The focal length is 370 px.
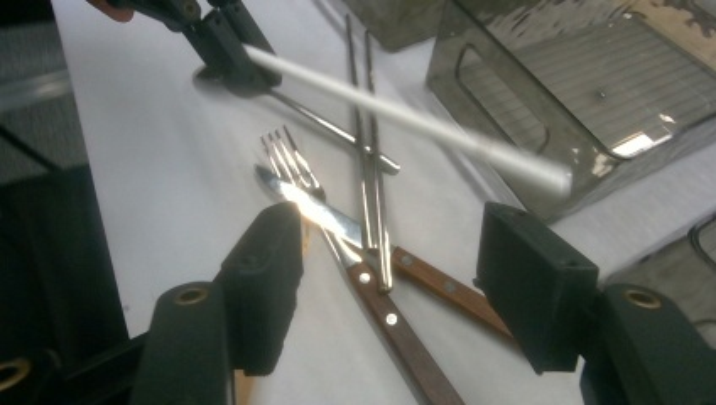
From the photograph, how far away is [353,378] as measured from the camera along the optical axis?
18.9 centimetres

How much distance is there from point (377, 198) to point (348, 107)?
84mm

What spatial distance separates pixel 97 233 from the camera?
276 mm

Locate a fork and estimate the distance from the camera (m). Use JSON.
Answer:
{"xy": [291, 164], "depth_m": 0.253}

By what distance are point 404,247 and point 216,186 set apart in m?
0.128

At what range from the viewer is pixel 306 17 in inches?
13.15

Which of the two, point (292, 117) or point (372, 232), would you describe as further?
point (292, 117)

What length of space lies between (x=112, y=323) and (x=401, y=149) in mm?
227

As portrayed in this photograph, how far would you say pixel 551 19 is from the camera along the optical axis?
1.029ft

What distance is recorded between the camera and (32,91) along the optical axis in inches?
42.88

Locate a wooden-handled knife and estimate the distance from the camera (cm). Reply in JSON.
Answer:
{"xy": [441, 284], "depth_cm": 20.6}

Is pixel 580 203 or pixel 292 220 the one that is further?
pixel 580 203

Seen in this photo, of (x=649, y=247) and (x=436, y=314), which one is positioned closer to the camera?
(x=436, y=314)

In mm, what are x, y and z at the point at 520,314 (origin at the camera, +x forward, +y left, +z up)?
(81, -36, -25)

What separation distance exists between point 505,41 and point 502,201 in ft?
0.494

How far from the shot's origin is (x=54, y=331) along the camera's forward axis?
9.23 inches

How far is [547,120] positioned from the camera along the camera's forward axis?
0.199 meters

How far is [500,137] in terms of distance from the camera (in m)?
0.239

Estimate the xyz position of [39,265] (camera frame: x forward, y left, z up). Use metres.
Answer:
(0.257, 0.225, -0.045)
